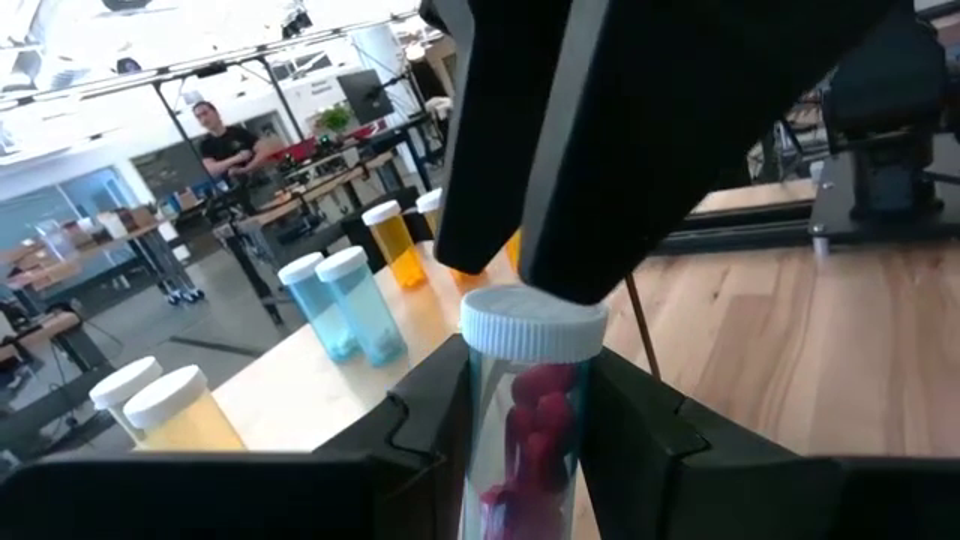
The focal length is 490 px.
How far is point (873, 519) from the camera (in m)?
0.037
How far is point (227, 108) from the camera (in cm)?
449.6
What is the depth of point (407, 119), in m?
4.348
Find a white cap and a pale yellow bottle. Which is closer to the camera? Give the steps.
White cap: at (525, 327), depth: about 8.1 cm
Pale yellow bottle: at (174, 411), depth: about 16.6 cm
Depths: 8.1 < 16.6
Answer: white cap
